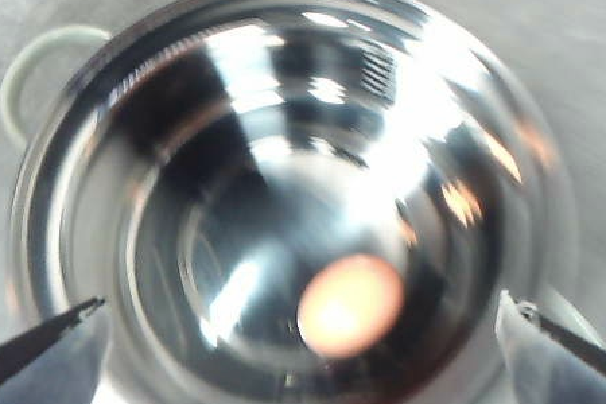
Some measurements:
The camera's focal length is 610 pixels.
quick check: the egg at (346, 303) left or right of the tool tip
Right.
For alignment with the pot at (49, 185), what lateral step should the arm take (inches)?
4.6 in left.
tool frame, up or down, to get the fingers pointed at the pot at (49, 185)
Down.
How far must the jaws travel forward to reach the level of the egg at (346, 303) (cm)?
Approx. 17.8 cm.
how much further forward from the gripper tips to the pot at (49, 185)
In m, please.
Approx. 0.138 m.
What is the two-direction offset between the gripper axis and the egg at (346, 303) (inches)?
0.7 in right, then 4.2 in down.
